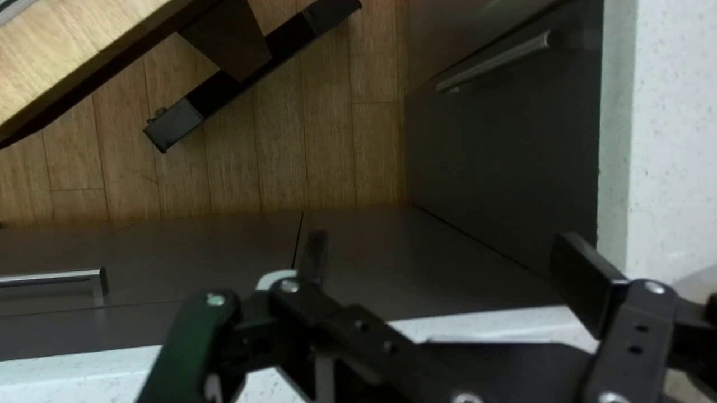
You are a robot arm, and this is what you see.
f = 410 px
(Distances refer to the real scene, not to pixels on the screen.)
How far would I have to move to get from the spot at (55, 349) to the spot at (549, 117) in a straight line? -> I get 49.4 centimeters.
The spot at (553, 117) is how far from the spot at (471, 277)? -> Around 19.1 centimeters, point to point.
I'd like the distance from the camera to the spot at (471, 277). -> Maybe 46.8 centimeters.
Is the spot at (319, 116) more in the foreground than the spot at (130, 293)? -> No
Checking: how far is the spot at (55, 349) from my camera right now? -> Estimated at 34.7 centimeters.
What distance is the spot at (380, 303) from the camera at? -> 40.8 centimeters, roughly.
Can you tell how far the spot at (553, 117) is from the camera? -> Somewhere near 40.1 centimeters.
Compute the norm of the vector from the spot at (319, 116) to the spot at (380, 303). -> Close to 81.7 centimeters.
